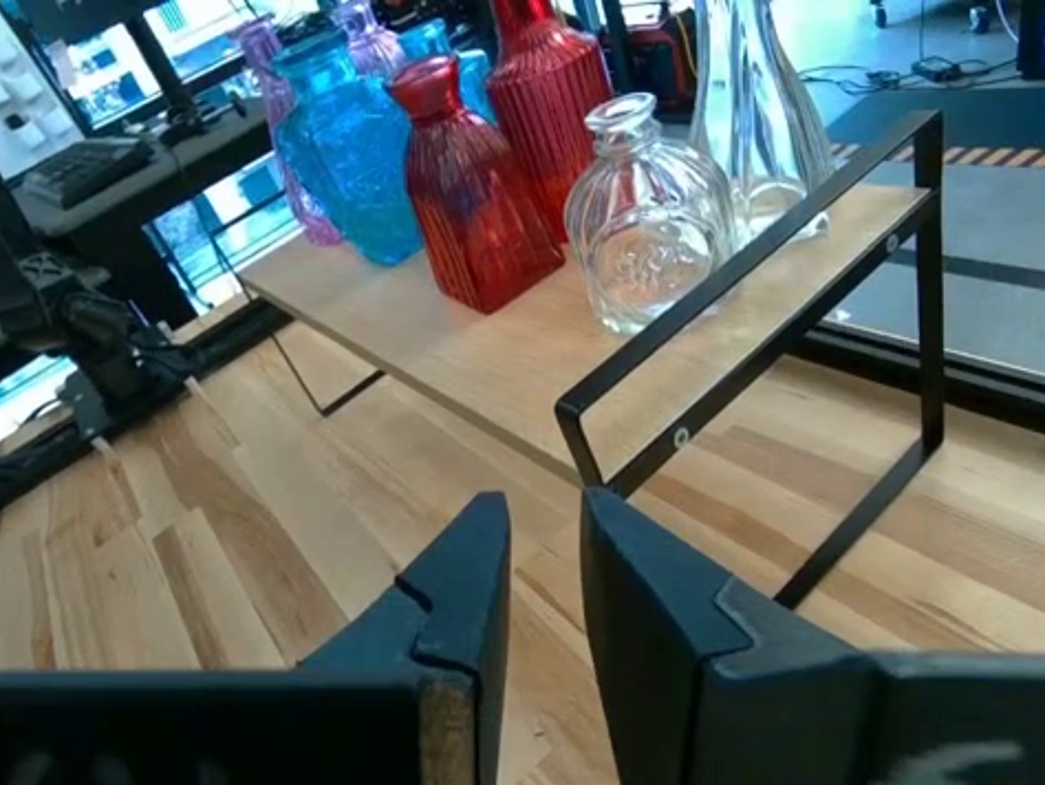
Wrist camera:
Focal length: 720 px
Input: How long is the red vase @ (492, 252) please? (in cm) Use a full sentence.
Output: In the real world, the longest dimension of the red vase @ (492, 252) is about 11.3 centimeters.
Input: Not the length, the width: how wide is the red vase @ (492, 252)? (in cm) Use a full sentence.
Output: Edge to edge, the red vase @ (492, 252) spans 5.3 centimeters.
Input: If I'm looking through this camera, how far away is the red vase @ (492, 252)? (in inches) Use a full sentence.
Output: From the viewpoint of this photo, the red vase @ (492, 252) is 13.4 inches away.
